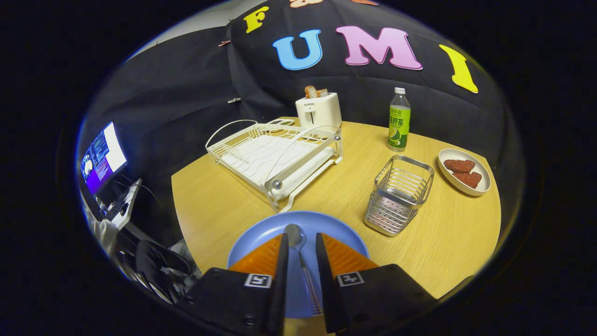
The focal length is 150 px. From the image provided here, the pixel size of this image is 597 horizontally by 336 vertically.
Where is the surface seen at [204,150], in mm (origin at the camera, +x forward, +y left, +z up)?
(896, 682, 186)

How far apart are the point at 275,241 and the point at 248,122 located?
1132 mm

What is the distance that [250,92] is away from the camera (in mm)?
876

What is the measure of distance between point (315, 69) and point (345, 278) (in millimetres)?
827

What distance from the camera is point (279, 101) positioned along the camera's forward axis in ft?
2.729

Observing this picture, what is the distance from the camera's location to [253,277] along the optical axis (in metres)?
0.063

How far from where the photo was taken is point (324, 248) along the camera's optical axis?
0.378ft

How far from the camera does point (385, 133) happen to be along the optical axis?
500 millimetres

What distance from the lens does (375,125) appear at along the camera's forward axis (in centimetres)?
57.8

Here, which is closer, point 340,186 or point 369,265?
point 369,265

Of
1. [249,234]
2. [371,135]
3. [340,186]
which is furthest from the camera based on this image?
[371,135]

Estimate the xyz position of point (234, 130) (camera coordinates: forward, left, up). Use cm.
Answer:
(100.5, 49.9, 37.0)

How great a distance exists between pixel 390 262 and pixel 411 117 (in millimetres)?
645

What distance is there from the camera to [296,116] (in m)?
0.845

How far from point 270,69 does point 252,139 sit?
21.53 inches

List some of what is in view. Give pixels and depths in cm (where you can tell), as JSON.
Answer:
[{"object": "blue plate", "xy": [259, 234], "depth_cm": 22.1}, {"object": "silver wire basket", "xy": [399, 193]}, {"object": "small white dish", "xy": [466, 184]}, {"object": "white toaster", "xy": [318, 109], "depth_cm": 43.2}, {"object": "open laptop", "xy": [102, 156]}, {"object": "white wire dish rack", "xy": [275, 156]}]

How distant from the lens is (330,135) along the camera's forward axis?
352mm

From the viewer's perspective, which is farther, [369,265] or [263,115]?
[263,115]
